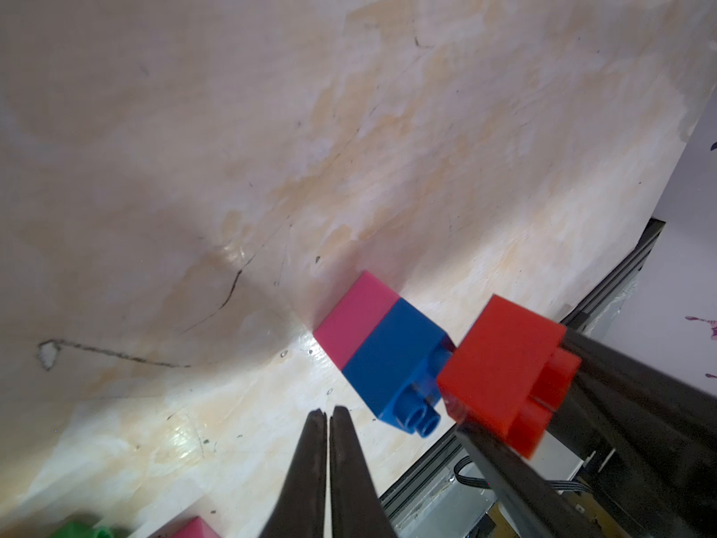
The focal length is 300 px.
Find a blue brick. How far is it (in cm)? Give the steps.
Position in the image: (391, 370)
Edge pixels: (375, 414), (443, 330)
Size in pixels = sqrt((443 - 375)^2 + (414 - 330)^2) = 108 px
True size ≈ 3.1 cm
Depth = focal length * true size / size in pixels = 300 * 3.1 / 108 = 8.6 cm
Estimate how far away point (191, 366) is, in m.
0.091
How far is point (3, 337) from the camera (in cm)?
6.3
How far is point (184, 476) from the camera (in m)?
0.109
